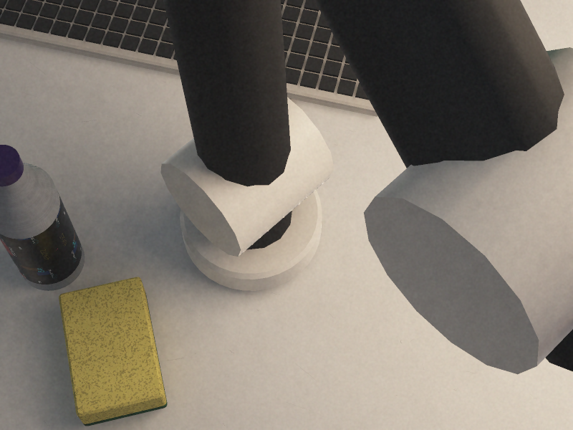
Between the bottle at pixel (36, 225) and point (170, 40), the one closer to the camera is the bottle at pixel (36, 225).
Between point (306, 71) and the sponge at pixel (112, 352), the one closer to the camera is the sponge at pixel (112, 352).
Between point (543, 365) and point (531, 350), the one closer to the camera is point (531, 350).
